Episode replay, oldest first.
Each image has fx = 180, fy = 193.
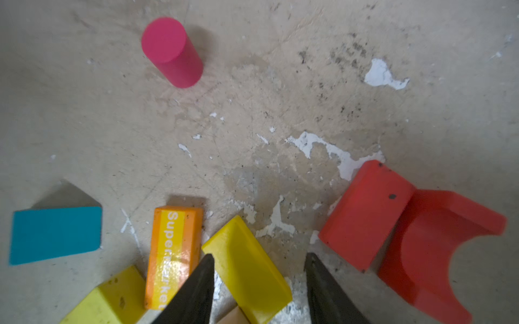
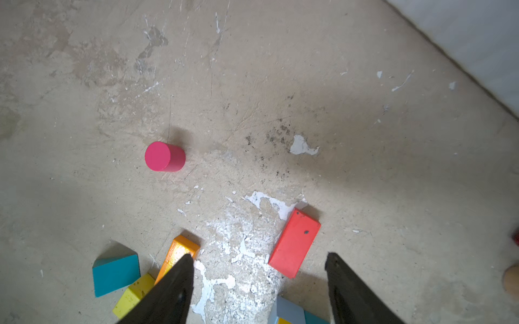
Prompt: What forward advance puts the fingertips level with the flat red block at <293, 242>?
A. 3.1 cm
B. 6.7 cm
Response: B

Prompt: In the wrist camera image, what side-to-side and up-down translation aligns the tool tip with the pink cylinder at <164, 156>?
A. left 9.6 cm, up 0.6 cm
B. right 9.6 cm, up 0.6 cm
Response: A

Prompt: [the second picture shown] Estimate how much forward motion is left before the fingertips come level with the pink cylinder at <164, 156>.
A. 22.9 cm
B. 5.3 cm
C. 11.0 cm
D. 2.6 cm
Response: C

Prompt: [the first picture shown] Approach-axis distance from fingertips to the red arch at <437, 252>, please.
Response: 1.3 cm

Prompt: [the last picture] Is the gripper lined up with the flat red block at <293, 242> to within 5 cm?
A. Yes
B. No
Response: B

